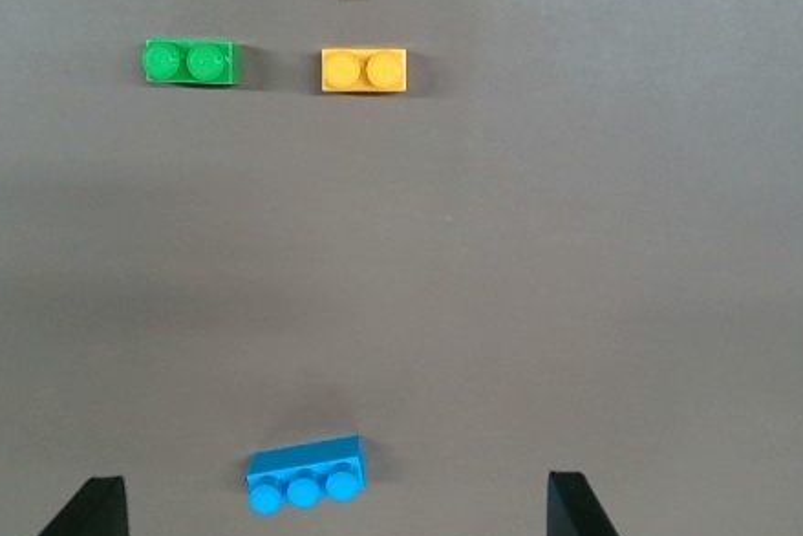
Input: Give the horizontal offset in the image from the fingertips to the green brick at (183, 63).
Output: left 14.0 cm
Input: Give me the fingertip distance to the small orange-yellow two-stud plastic brick at (350, 68).
Output: 39.2 cm
Input: Please tell me how far I should go up or down in the end effector's frame to center on the green brick at (183, 63).
Output: up 14.5 cm
Input: Give the along-axis distance from the fingertip plane to the green brick at (183, 63).
Output: 37.3 cm
